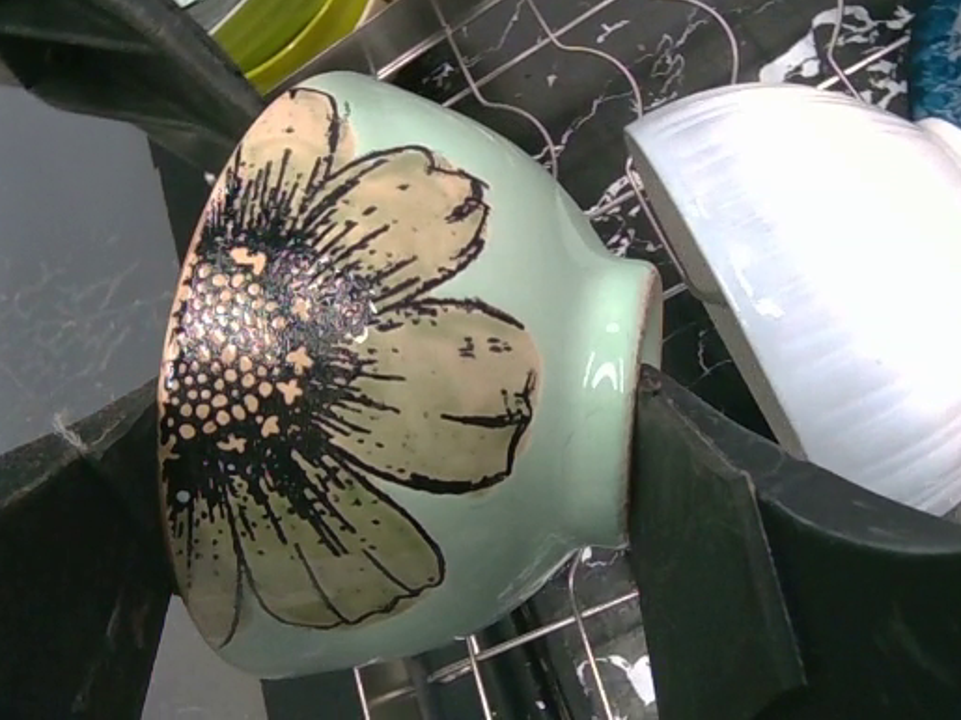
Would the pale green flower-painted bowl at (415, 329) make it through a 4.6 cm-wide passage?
no
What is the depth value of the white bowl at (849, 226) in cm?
15.7 cm
